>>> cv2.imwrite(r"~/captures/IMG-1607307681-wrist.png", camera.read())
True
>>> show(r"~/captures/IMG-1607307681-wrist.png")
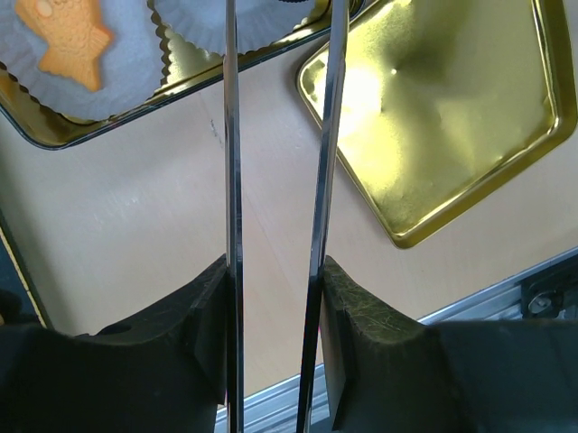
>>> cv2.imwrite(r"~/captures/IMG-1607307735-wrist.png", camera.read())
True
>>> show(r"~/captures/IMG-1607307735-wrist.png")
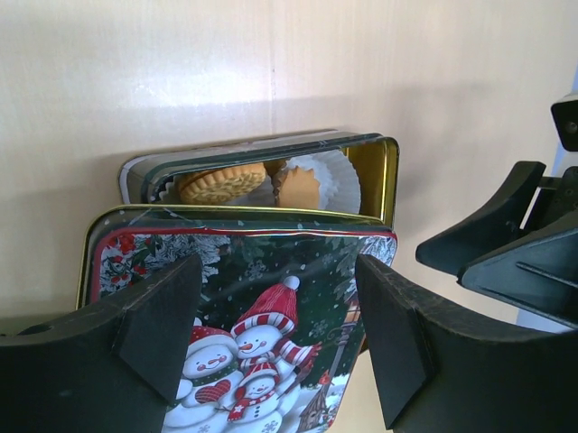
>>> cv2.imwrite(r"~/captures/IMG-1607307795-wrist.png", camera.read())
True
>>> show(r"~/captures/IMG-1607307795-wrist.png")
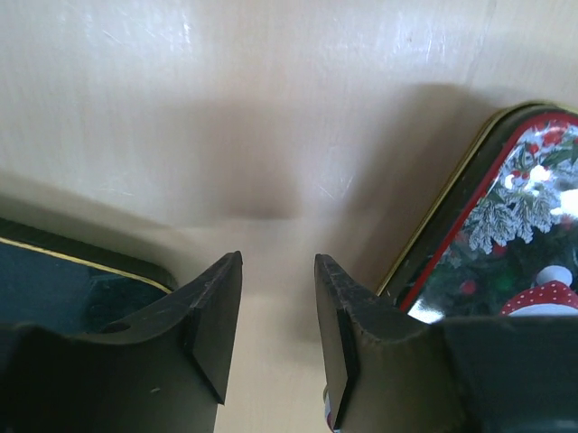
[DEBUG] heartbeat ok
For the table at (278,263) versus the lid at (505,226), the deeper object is the table.
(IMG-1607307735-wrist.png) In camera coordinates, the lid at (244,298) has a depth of 17.0 cm.
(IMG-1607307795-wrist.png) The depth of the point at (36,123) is 13.4 cm.
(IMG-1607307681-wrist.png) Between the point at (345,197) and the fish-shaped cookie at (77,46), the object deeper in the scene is the point at (345,197).
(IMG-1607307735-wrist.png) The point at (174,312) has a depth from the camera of 11.4 cm.
